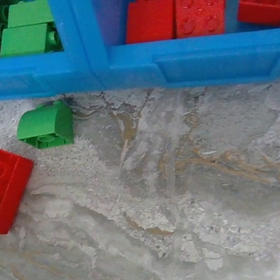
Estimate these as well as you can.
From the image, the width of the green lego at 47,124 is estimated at 4.3 cm.
